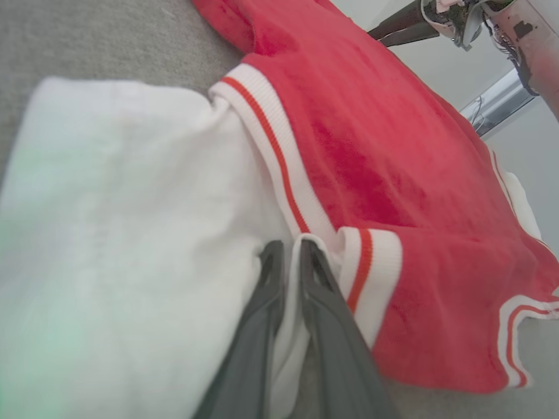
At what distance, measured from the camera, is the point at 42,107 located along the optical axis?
0.07m

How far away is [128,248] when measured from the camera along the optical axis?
0.210ft

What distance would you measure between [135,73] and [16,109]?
3.3 cm

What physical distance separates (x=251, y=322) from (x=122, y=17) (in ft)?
0.34

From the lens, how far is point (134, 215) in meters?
0.07

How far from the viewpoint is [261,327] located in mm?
63

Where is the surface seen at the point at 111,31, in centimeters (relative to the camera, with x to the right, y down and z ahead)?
(-5.3, -5.6, 8.8)

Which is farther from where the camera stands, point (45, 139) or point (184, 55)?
point (184, 55)

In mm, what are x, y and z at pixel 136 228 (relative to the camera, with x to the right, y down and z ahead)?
(-32, 4, 66)

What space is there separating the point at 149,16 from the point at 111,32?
0.062 ft

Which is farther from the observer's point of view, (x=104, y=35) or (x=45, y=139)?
(x=104, y=35)

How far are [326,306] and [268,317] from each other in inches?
0.54

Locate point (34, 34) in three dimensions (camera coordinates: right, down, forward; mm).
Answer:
(-66, -47, 74)

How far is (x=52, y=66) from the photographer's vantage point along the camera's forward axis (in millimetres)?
73

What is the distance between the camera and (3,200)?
0.187 feet

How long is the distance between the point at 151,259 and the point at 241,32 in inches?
3.87

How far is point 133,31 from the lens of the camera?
9.3cm

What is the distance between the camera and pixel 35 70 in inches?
2.78

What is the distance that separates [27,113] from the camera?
0.215 feet

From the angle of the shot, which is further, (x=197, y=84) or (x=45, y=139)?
(x=197, y=84)
